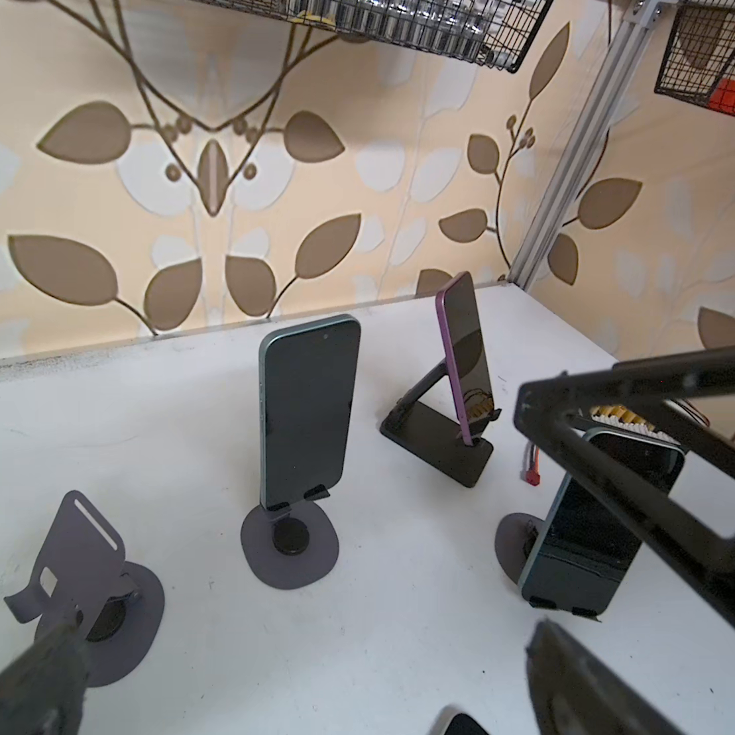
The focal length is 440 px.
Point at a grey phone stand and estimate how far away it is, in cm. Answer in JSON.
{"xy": [105, 596], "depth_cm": 25.3}
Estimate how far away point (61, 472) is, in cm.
40.7
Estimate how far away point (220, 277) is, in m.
0.586
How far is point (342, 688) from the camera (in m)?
0.315
